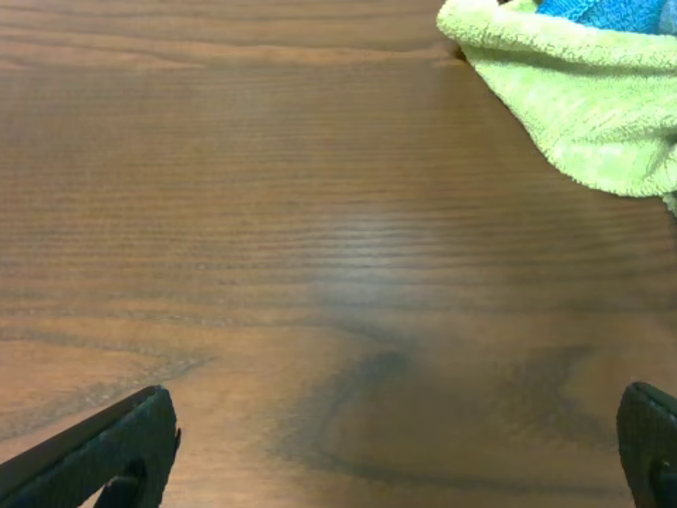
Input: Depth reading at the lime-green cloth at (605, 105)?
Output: 0.219m
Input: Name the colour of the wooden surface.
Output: Brown
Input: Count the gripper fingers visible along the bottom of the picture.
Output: Two
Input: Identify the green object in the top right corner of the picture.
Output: It is a fuzzy cloth or towel.
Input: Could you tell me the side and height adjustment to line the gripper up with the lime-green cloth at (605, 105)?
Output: right: 0.103m / up: 0.045m
